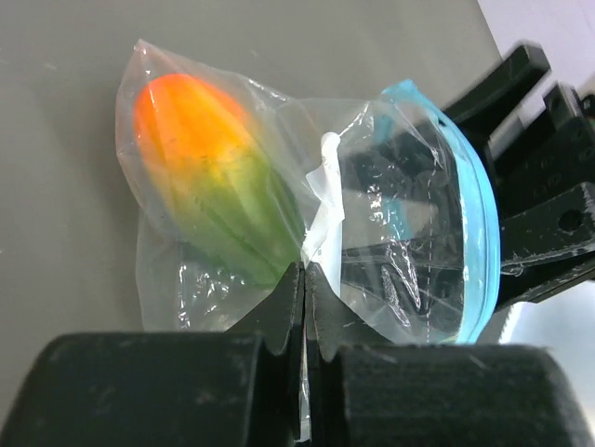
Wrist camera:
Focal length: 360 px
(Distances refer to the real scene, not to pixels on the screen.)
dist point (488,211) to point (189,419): 5 inches
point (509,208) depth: 7 inches
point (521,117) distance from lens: 7 inches
